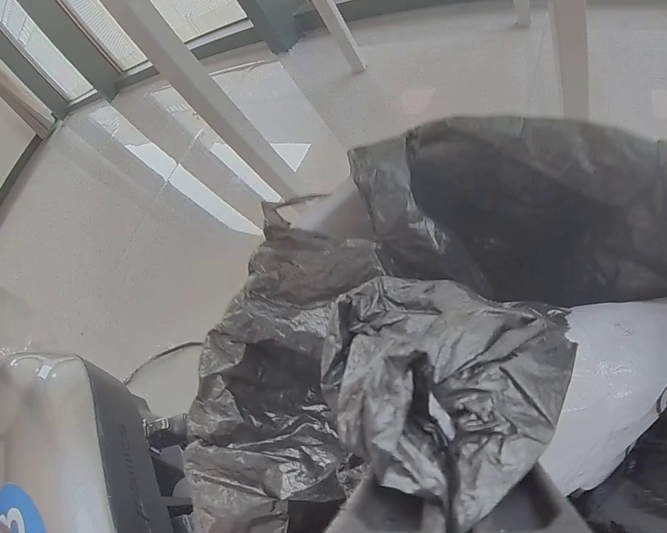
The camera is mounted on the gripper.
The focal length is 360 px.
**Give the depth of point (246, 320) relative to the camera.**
approximately 16.3 centimetres

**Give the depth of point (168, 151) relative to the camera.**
approximately 93.2 centimetres

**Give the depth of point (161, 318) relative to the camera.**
approximately 64.3 centimetres

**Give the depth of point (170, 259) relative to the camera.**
approximately 70.7 centimetres

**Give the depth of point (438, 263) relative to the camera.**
approximately 15.2 centimetres

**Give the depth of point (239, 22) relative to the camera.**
approximately 100.8 centimetres

